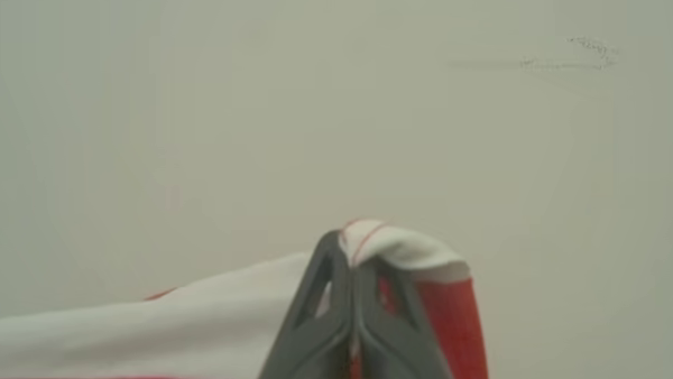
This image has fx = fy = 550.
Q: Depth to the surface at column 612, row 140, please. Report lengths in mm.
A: 326 millimeters.
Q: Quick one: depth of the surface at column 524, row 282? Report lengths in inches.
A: 13.1 inches.
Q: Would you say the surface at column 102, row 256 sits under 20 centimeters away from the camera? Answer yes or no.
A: No.
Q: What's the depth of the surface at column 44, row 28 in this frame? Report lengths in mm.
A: 355 millimeters.
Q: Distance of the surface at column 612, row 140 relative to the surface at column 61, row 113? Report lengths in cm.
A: 34.4 centimeters.
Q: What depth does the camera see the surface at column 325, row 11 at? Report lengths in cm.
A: 36.1 centimeters.
